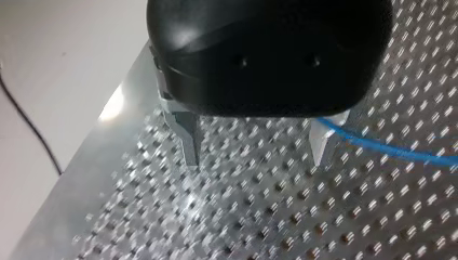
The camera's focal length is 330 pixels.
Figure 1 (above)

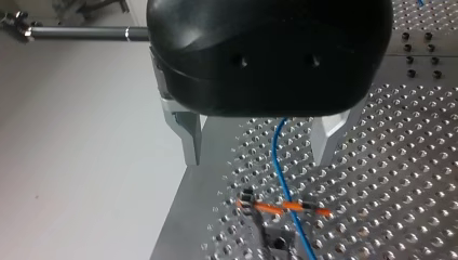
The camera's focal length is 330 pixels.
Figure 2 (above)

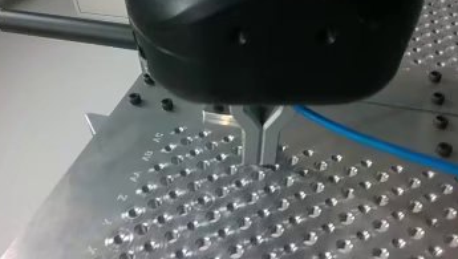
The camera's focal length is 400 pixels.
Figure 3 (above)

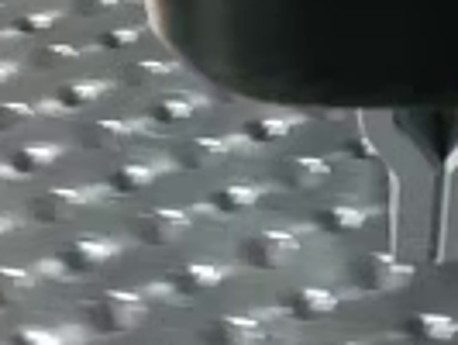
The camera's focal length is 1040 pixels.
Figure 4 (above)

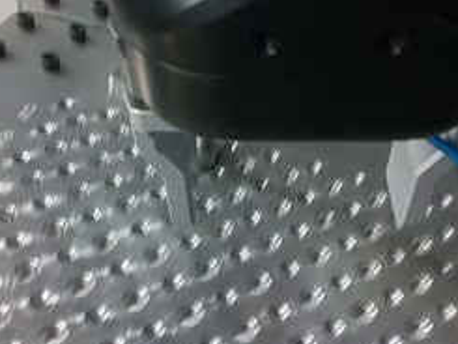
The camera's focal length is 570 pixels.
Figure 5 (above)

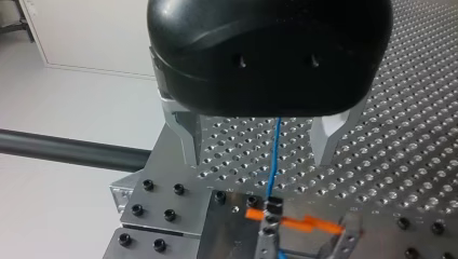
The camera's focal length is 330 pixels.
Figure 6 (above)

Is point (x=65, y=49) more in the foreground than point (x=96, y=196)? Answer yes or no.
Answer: No.
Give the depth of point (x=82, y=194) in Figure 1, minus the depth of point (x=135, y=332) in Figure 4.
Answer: 128 mm.
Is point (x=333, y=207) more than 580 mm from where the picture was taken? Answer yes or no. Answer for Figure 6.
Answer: No.
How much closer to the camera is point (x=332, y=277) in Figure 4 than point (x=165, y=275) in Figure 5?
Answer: 35 mm.
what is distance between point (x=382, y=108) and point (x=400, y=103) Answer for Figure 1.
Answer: Approximately 17 mm.
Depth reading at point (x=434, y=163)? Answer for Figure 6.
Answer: Approximately 363 mm.
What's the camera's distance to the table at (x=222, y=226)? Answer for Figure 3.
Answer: Approximately 248 mm.
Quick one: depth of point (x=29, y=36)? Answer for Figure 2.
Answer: Approximately 735 mm.
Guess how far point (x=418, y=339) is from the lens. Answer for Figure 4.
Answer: Approximately 162 mm.
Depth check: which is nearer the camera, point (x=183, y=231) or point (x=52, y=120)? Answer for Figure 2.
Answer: Point (x=183, y=231).
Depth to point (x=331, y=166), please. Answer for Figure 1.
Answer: Approximately 276 mm.
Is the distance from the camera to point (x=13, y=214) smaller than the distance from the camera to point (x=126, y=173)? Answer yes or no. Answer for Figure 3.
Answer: No.
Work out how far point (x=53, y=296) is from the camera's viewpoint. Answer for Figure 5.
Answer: Approximately 198 mm.
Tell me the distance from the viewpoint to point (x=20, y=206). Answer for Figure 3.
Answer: Approximately 1167 mm.
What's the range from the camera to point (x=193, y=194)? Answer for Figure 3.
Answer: Approximately 267 mm.
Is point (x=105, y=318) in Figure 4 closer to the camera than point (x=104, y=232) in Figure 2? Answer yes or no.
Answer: Yes.
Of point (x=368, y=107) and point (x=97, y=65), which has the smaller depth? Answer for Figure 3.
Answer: Point (x=368, y=107).
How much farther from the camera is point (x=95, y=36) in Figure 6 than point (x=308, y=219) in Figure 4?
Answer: 1342 mm.
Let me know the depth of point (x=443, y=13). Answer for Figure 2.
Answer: Approximately 516 mm.
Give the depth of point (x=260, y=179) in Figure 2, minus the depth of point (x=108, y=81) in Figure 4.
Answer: 137 mm.
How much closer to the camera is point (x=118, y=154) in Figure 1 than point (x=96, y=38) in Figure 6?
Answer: 1224 mm.
